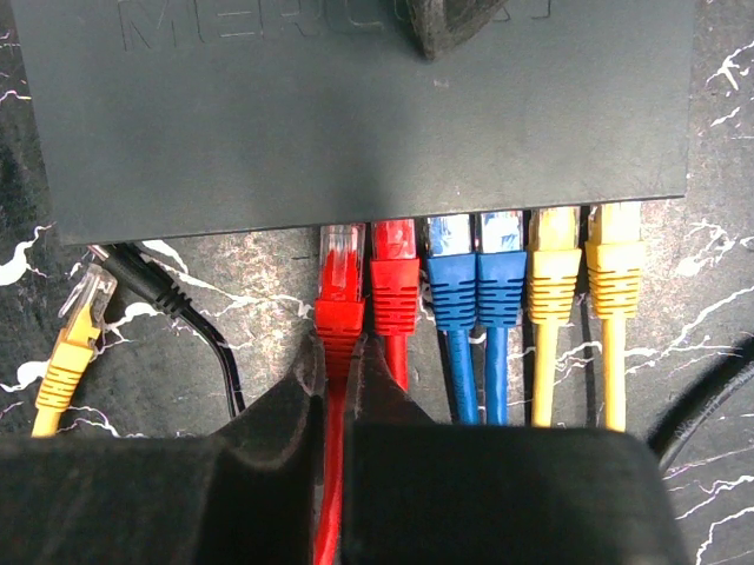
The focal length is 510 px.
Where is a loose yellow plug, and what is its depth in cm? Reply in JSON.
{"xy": [77, 324], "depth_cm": 15.4}
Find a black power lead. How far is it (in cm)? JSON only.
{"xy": [171, 300], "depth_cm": 15.7}
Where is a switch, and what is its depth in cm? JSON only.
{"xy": [342, 105], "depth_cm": 12.0}
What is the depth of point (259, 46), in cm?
11.7
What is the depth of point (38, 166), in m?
0.15
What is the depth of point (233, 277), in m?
0.16
